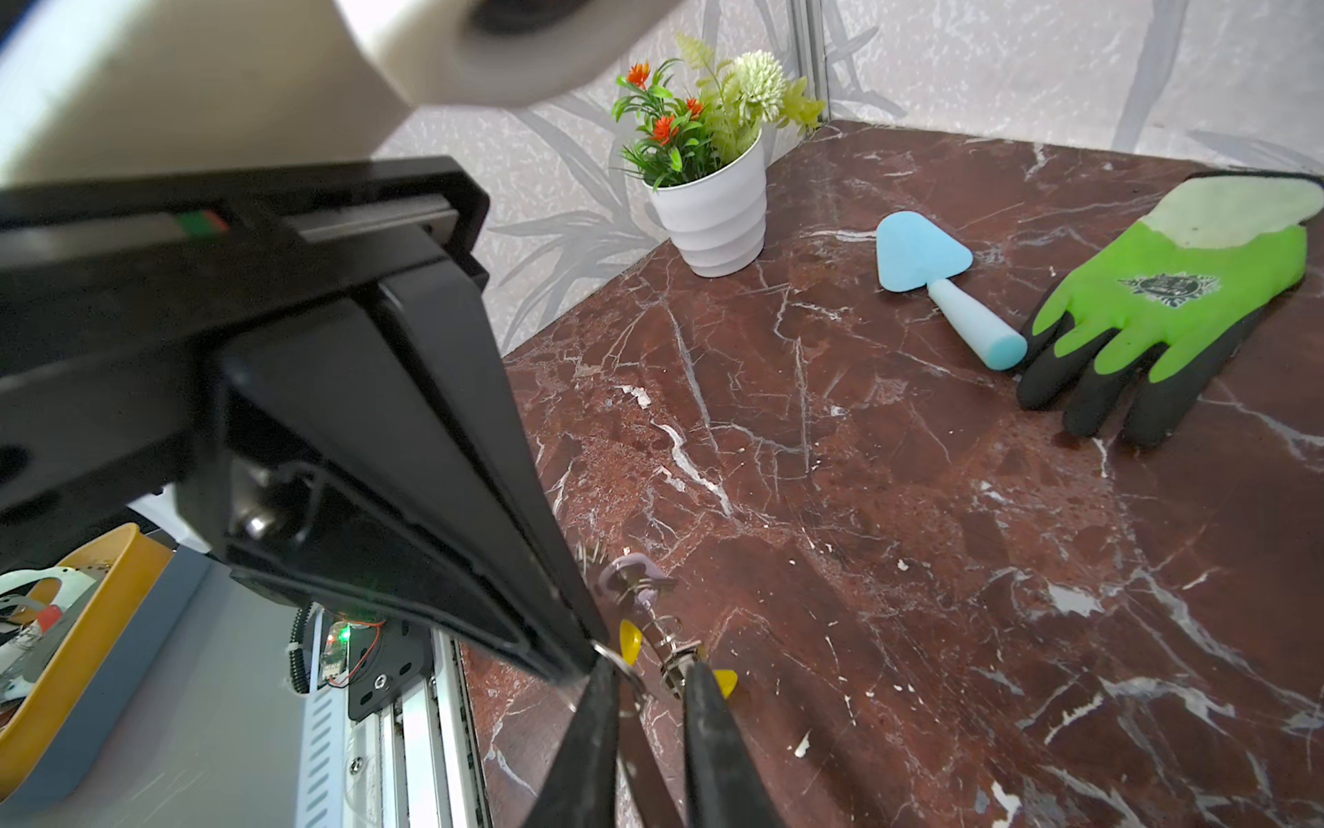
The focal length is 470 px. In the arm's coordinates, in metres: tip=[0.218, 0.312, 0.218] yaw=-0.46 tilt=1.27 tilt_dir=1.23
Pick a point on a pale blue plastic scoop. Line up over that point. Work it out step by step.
Pale blue plastic scoop: pixel (921, 257)
Where the gripper would land: (793, 818)
Error right in the image ~ 0.201 m
Error up in the image ~ 0.355 m
Image right, in the arm's axes = (cos(yaw), sin(yaw)) = (cos(-0.46), sin(-0.46)) = (0.896, -0.444)
Image up, in the arm's axes = (-sin(yaw), cos(yaw)) = (0.444, 0.896)
Move = error right * image right + error up * image up = 0.201 * (0.896, -0.444) + 0.355 * (0.444, 0.896) = (0.338, 0.229) m
New position = tip + move = (0.218, 0.312) + (0.338, 0.229) = (0.556, 0.541) m
Length of the move = sqrt(0.338**2 + 0.229**2) = 0.408 m
Lined up before the move (within 0.02 m)? 0.408 >= 0.02, so no
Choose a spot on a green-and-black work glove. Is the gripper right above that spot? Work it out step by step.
Green-and-black work glove: pixel (1165, 300)
Where the gripper would land: (793, 818)
Error right in the image ~ 0.298 m
Error up in the image ~ 0.230 m
Image right, in the arm's axes = (cos(yaw), sin(yaw)) = (cos(-0.46), sin(-0.46)) = (0.896, -0.444)
Image up, in the arm's axes = (-sin(yaw), cos(yaw)) = (0.444, 0.896)
Move = error right * image right + error up * image up = 0.298 * (0.896, -0.444) + 0.230 * (0.444, 0.896) = (0.369, 0.074) m
New position = tip + move = (0.218, 0.312) + (0.369, 0.074) = (0.587, 0.386) m
Length of the move = sqrt(0.369**2 + 0.074**2) = 0.376 m
Lined up (within 0.02 m)? 0.376 >= 0.02, so no
